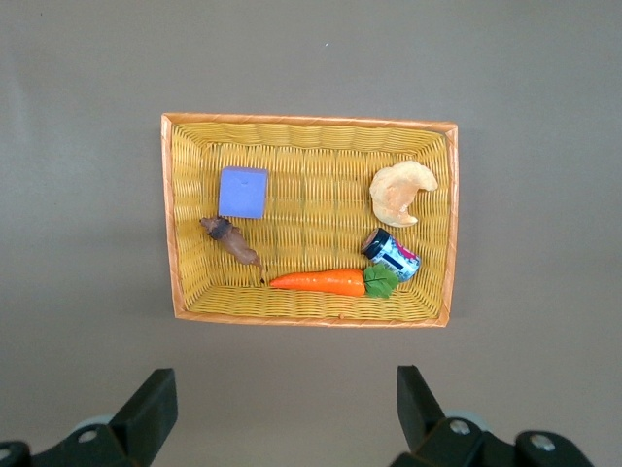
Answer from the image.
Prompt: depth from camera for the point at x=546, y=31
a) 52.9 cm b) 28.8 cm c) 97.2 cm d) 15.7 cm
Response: a) 52.9 cm

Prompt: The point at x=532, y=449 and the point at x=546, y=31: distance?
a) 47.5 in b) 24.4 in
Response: b) 24.4 in

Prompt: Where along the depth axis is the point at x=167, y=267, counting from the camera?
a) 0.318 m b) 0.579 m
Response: b) 0.579 m

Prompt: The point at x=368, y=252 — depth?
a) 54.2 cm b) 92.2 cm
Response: a) 54.2 cm

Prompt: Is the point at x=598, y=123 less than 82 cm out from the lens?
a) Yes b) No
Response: a) Yes

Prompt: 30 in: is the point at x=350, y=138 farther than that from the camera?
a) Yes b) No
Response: b) No

